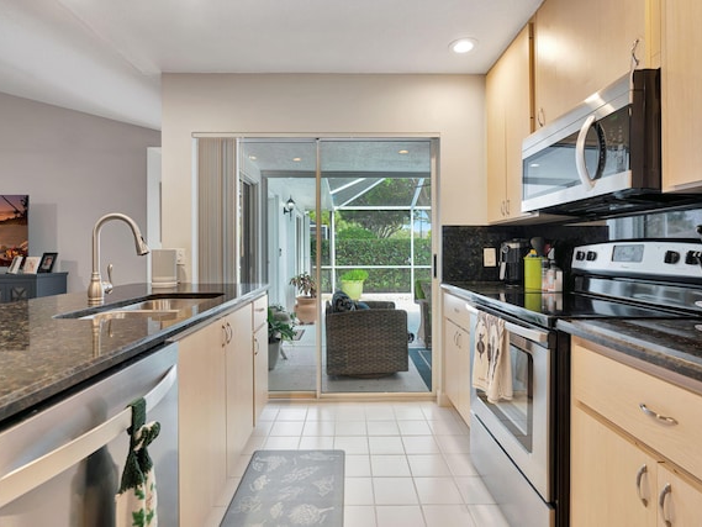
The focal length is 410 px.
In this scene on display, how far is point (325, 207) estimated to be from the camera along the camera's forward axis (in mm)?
3306

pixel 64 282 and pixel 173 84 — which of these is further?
pixel 64 282

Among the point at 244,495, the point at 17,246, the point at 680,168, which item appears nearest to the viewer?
the point at 680,168

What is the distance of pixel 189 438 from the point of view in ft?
4.54

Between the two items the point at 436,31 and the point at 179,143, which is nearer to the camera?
the point at 436,31

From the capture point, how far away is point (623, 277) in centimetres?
187

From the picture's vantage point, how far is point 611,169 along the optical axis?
1504mm

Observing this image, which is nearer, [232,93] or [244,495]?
[244,495]

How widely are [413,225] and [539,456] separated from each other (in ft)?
7.04

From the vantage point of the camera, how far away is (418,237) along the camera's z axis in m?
3.33

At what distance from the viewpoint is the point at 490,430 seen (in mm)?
1928

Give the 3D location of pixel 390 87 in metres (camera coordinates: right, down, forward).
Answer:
(0.29, -1.30, 3.06)

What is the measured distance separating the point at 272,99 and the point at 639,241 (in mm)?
2476

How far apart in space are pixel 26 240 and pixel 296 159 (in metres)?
3.34

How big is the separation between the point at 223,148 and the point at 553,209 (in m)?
2.33

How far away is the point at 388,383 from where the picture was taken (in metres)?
3.35

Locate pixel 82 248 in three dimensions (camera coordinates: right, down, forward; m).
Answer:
(-2.99, -0.16, 4.58)

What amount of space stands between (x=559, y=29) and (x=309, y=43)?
143 cm

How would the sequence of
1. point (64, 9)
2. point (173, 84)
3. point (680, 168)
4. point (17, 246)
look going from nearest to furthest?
point (680, 168)
point (64, 9)
point (173, 84)
point (17, 246)

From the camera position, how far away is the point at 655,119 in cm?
137

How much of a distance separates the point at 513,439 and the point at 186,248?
2.45m

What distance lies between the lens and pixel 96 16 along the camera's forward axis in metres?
2.32

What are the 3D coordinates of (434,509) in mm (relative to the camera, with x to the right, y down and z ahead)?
(372, 1089, 1837)
